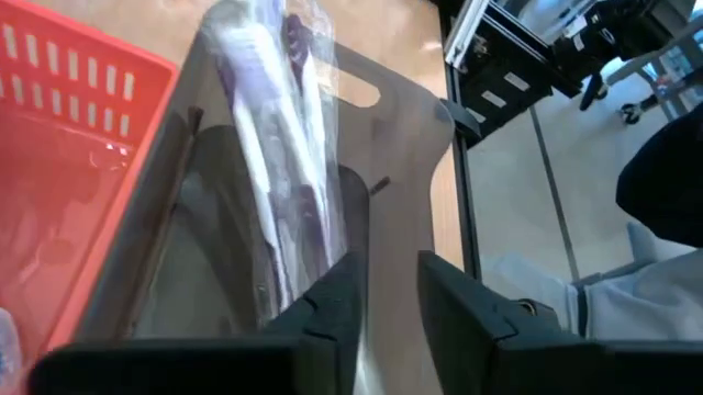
- Please tell me the depth of pixel <414, 240> as seen from the camera. No need to be exact. Reply in plain English.
- The camera is 8 in from pixel <414, 240>.
- Pixel <118, 139> — depth? No need to be exact. Reply in plain English.
- About 7 in.
- Could you estimate how far pixel <129, 316> is from the camera? No need to be exact. Reply in plain English.
- About 6 in.
- how much farther is pixel <393, 227> compared to pixel <178, 83>
No need to be exact. Reply in plain English.
- 3 in more distance.
- Guess how far pixel <89, 40> is from the lens. No need to be exact. Reply in plain English.
- 6 in.
- Measure the straight-line distance from pixel <414, 240> to pixel <118, 139>. No need to be exact. Reply in plain English.
- Looks like 7 in.
- What distance is pixel <408, 97> from the camera at? No need to be exact. Reply in plain English.
- It's roughly 8 in from the lens.
- How far is pixel <408, 97> away from pixel <89, 40>? No need to be exact. Reply in plain English.
- 6 in
